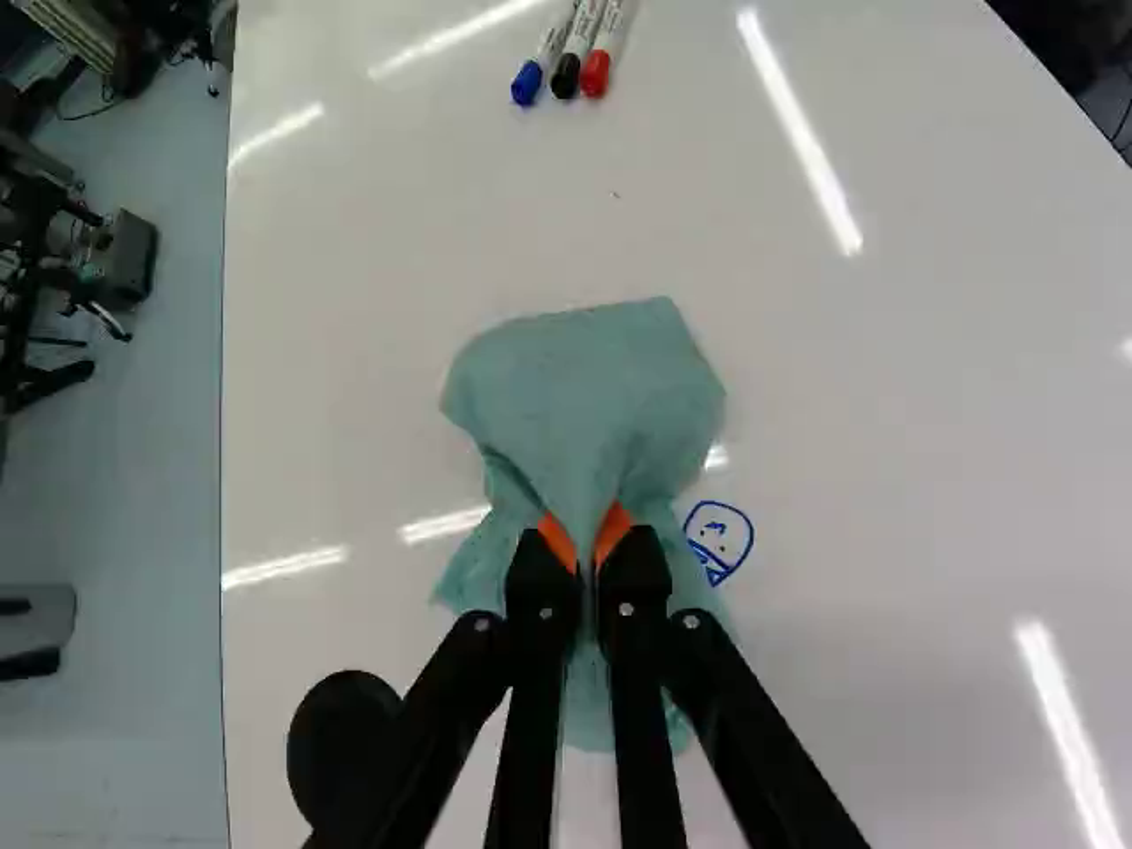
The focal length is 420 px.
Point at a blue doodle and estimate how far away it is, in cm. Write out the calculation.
Pixel: (720, 542)
Edge pixels: (702, 501), (738, 566)
Size in pixels = sqrt((738 - 702)^2 + (566 - 501)^2) = 74 px
Real size: about 3.7 cm
Distance from the camera = focal length * real size / size in pixels = 420 * 3.7 / 74 = 21.0 cm
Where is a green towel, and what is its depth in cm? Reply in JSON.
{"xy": [584, 379], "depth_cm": 20.8}
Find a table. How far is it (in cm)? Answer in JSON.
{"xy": [885, 407], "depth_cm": 21.3}
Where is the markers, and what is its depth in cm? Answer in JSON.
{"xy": [570, 55], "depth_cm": 30.5}
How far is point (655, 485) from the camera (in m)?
0.21
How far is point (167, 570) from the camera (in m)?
1.32
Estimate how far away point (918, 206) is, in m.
0.23
